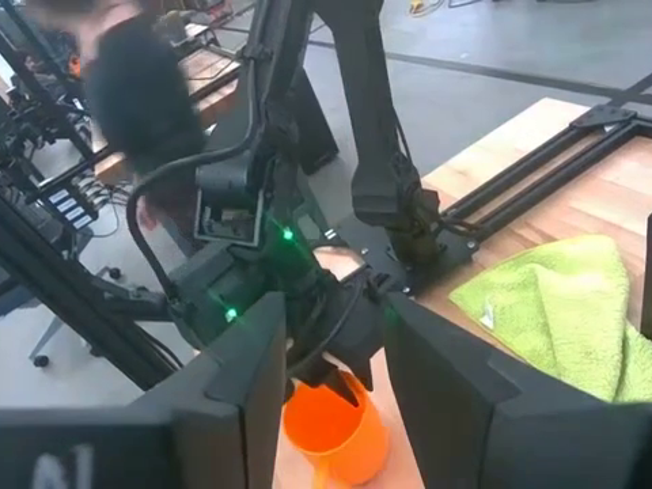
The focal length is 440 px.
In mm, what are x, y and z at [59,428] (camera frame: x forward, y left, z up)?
(33, 21, -14)

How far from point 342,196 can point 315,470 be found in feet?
6.64

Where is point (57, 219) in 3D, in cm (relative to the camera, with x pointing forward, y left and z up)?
(168.7, 107.1, 10.1)

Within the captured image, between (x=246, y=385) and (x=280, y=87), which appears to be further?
(x=280, y=87)

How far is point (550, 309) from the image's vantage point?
493 millimetres

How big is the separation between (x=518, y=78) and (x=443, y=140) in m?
0.68

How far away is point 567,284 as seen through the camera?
0.50 metres

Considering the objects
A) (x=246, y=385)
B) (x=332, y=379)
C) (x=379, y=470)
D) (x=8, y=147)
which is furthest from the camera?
(x=8, y=147)

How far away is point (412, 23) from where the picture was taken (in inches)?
165.02

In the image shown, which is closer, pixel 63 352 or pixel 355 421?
pixel 355 421

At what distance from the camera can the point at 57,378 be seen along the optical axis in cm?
213.9

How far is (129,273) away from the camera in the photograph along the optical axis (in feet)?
8.81

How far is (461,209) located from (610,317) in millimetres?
273

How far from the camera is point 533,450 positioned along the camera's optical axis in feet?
0.17

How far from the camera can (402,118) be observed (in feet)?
9.48

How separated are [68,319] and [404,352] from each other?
428mm

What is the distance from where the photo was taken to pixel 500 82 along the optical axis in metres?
2.76
